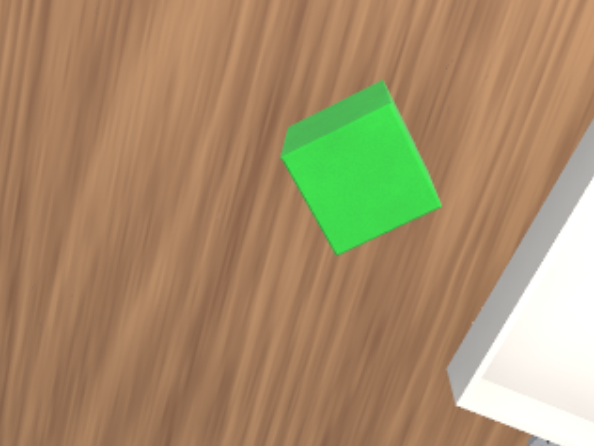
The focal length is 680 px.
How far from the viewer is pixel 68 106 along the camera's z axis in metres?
0.306

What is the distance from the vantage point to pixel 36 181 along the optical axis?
320mm

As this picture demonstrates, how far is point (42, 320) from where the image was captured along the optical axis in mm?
349

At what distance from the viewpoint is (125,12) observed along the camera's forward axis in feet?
0.945

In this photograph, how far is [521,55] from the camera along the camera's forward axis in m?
0.285

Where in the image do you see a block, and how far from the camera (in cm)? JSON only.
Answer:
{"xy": [359, 168], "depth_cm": 26.0}

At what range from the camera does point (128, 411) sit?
36.7 cm

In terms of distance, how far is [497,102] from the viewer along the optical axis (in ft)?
0.963

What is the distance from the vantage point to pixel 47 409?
369 millimetres
